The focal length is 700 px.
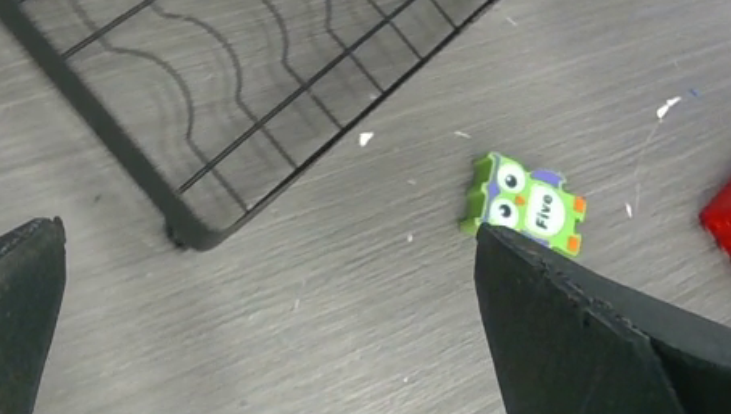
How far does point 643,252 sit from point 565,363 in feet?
1.275

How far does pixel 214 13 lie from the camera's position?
1.217 feet

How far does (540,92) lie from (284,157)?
0.184 metres

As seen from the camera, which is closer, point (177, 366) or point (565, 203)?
point (177, 366)

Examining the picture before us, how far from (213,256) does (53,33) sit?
141 millimetres

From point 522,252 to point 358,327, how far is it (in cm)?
26.4

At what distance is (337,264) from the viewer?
386 mm

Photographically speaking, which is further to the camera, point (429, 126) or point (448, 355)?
point (429, 126)

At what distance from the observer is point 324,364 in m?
0.372

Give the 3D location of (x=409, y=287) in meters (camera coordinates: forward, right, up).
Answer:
(0.400, 0.023, -0.044)

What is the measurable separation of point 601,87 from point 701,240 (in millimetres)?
120

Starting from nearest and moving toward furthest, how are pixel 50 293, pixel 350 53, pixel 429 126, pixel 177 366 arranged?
pixel 50 293 < pixel 177 366 < pixel 350 53 < pixel 429 126

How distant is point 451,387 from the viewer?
0.397m

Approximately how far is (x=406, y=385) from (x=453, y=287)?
6.2 cm

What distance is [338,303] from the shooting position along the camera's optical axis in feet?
1.254

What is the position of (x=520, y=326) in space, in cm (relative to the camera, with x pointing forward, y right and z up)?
(12.7, 2.6, -2.0)

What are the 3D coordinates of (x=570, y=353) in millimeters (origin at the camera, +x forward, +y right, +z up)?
(107, 29, -21)

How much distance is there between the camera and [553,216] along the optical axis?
16.78 inches

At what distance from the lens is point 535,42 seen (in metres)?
0.477

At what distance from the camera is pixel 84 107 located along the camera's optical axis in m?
0.307

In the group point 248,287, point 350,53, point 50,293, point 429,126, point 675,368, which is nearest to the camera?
point 675,368

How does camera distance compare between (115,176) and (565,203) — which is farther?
(565,203)

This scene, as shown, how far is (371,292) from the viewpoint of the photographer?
0.391 meters
